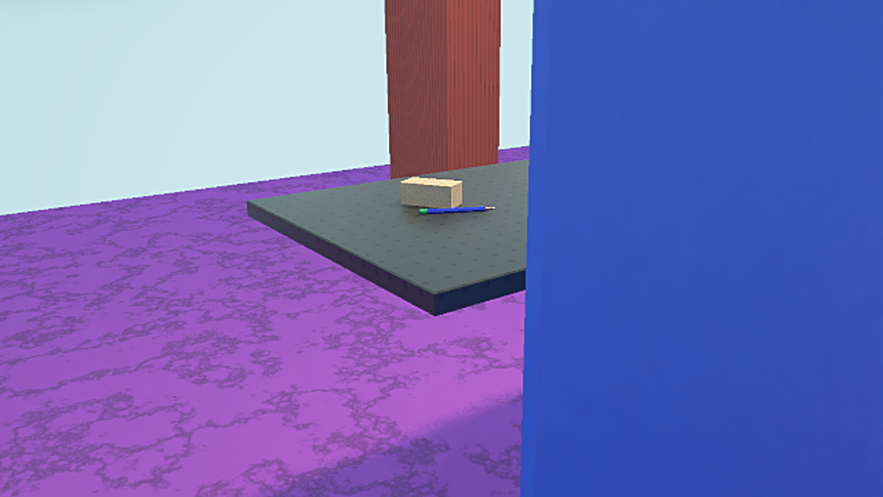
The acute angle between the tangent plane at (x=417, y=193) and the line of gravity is 0°.
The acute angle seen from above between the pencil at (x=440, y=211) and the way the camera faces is 82°.
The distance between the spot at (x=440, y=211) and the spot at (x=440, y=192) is 4 centimetres.
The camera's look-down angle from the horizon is 17°.
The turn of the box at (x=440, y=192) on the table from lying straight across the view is 25°.
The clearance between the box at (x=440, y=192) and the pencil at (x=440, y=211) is 2 centimetres.
